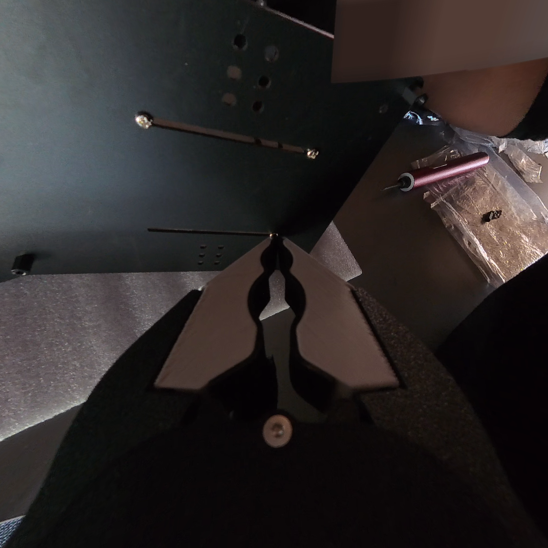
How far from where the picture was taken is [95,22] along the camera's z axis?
0.07m

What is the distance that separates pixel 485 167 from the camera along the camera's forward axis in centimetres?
34.1

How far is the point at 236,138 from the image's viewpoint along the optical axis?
9.3 cm

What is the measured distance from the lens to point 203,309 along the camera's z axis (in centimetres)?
8.8

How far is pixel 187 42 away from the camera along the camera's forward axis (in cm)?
6.9

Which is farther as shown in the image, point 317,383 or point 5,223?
point 5,223

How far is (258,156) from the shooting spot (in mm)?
101

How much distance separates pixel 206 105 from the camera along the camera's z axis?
83mm

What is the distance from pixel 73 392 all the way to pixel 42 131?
12.1 centimetres

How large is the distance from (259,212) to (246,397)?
0.11 metres

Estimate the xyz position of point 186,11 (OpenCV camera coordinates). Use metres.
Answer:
(-0.022, -0.066, 0.063)

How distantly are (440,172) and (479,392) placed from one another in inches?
8.89

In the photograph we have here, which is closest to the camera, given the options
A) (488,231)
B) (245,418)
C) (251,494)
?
(251,494)

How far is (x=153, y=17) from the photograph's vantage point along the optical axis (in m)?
0.06

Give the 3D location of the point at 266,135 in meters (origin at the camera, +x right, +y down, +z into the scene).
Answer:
(-0.002, -0.052, 0.095)

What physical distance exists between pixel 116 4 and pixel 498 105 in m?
0.22

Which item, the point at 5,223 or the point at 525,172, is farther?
the point at 525,172
